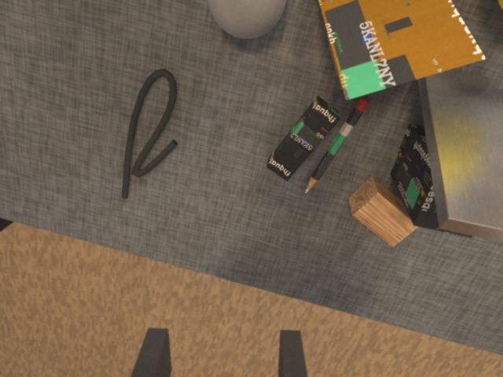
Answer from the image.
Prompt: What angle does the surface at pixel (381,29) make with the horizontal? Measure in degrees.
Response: 57

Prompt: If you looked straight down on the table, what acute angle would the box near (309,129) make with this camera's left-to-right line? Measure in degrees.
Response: 56

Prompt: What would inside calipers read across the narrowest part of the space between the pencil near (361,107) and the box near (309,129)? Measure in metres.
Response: 0.01

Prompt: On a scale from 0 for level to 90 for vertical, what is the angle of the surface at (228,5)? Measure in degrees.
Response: 22

